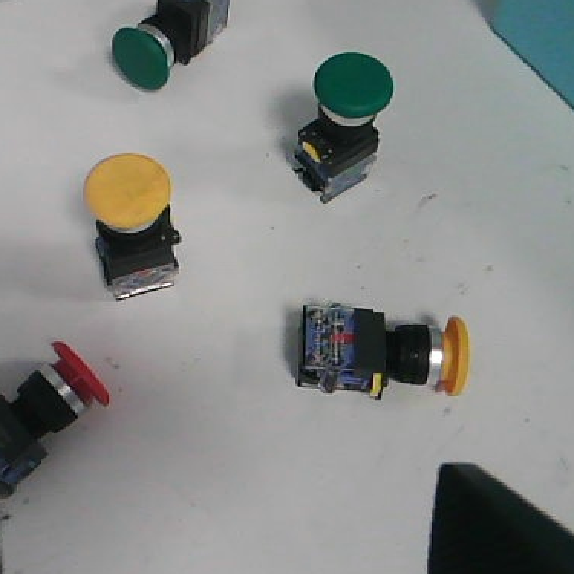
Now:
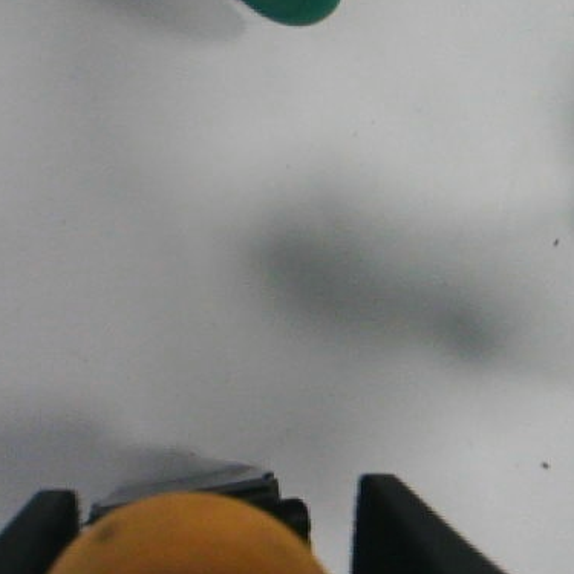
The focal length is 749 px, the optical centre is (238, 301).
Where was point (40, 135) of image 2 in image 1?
[66, 131]
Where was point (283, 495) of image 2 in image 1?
[178, 245]
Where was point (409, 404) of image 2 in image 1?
[226, 209]
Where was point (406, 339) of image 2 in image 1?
[221, 186]
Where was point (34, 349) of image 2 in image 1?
[70, 203]
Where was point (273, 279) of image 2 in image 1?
hidden
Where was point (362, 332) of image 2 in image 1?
[203, 186]
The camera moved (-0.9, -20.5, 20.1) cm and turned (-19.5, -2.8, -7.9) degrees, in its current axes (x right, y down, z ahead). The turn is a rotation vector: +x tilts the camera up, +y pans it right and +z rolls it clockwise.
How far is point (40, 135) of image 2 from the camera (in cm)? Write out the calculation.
In image 1: (66, 131)
Lens distortion: small
With the camera's turn undone = (66, 131) rotated by (19.5, 2.8, 7.9) degrees = (128, -193)
Disparity in y = -193 - 135 = -328 px
Pixels from centre = -193 - 301 = -494 px
Depth = (focal length * move down - pixels from centre * move ahead) / disparity = (749 * (-20.5) - (-494) * 20.1) / (-328) = (-15354.5 - (-9929.4)) / (-328) = -5425.1 / (-328) = 16.5 cm
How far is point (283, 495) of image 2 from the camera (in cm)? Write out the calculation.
In image 1: (178, 245)
Lens distortion: small
With the camera's turn undone = (178, 245) rotated by (19.5, 2.8, 7.9) degrees = (239, -34)
Disparity in y = -34 - 495 = -529 px
Pixels from centre = -34 - 301 = -335 px
Depth = (focal length * move down - pixels from centre * move ahead) / disparity = (749 * (-20.5) - (-335) * 20.1) / (-529) = (-15354.5 - (-6733.5)) / (-529) = -8621 / (-529) = 16.3 cm
